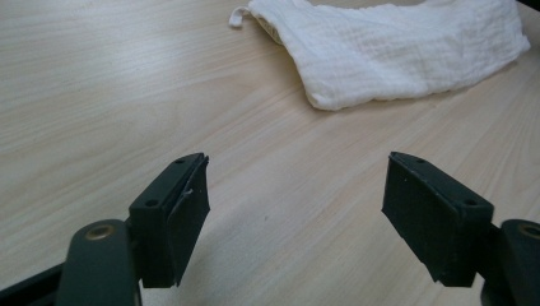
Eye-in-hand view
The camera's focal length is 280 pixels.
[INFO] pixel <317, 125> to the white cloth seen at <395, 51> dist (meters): 0.108
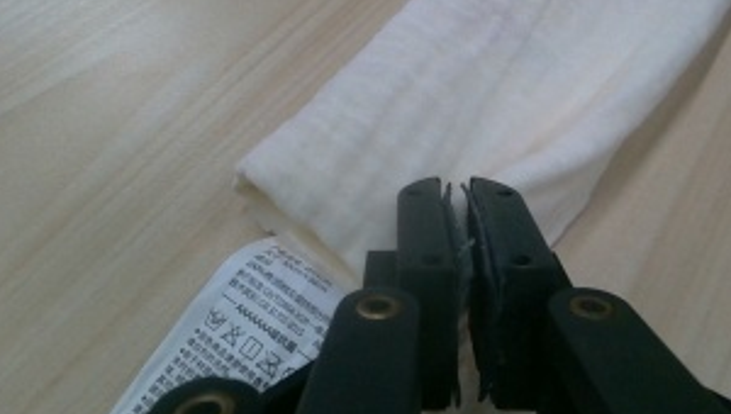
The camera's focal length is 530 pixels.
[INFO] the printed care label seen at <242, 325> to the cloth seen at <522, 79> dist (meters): 0.093
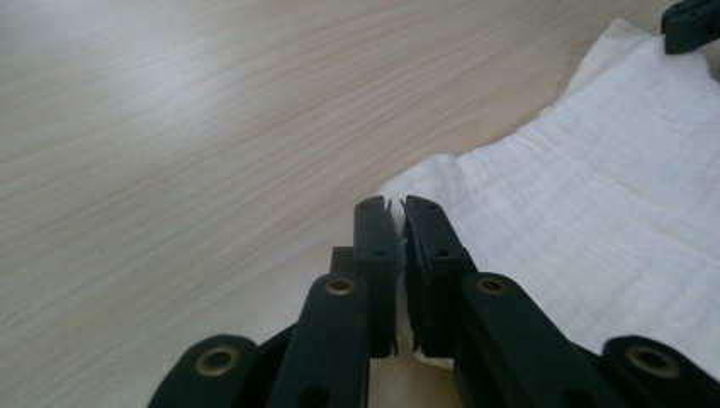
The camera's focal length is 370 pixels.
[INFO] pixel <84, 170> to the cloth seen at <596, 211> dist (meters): 0.223
